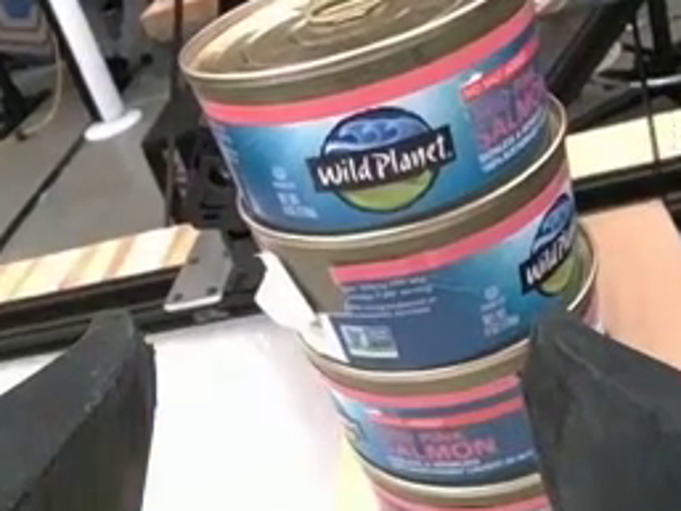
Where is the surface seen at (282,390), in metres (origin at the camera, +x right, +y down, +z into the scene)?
(-0.042, 0.094, 0.608)

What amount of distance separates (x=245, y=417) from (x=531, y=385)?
0.507m

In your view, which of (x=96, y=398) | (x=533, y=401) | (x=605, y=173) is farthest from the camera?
(x=605, y=173)

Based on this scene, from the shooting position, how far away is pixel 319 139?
142 mm

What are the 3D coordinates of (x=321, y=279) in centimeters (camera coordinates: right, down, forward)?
(-0.4, 0.4, 16.0)

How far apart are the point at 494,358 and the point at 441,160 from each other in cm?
4.3

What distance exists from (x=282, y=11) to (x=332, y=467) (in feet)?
1.321

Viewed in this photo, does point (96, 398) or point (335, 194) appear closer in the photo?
point (96, 398)

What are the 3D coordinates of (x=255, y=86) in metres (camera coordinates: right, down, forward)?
(-0.014, -0.028, 0.141)

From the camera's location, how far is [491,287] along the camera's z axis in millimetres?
158

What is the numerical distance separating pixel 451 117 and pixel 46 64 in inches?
197.14

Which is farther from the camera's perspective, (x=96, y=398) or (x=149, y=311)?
(x=149, y=311)

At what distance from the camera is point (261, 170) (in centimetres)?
15.2

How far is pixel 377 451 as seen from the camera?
18.8 cm

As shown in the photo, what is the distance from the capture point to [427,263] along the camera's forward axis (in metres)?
0.153

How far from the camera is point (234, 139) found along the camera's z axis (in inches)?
6.01

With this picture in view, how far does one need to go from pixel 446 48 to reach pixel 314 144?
26 millimetres

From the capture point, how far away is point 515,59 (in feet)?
0.469

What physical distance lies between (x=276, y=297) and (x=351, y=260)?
0.022m

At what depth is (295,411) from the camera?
1.917ft

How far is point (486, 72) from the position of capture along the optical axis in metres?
0.140

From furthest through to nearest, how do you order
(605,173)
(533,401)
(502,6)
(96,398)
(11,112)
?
(11,112)
(605,173)
(502,6)
(533,401)
(96,398)

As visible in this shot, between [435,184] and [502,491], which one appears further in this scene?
[502,491]
